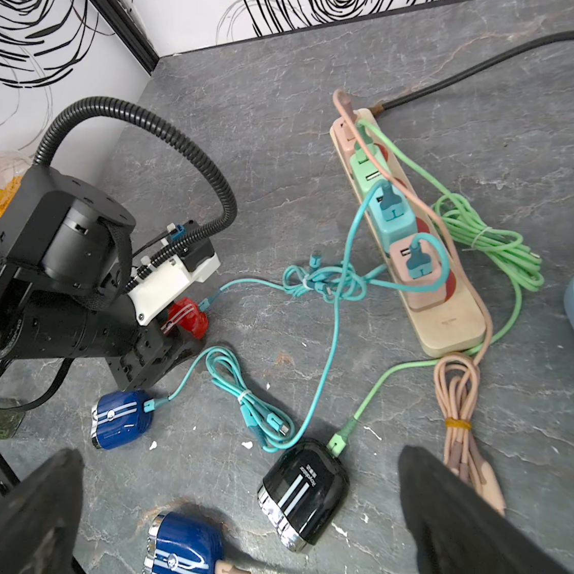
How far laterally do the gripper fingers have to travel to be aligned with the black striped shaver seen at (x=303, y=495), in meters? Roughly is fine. right 0.05 m
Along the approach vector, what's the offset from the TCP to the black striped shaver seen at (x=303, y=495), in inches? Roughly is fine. about 4 in
